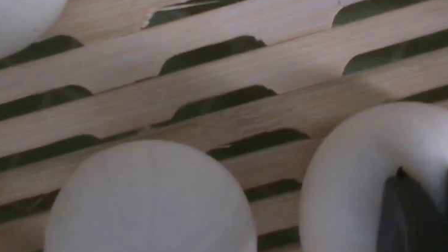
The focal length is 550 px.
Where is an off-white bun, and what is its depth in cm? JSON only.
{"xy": [153, 234], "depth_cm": 11.6}
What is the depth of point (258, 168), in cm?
15.4
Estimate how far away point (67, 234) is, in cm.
12.5
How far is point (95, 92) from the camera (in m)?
0.155
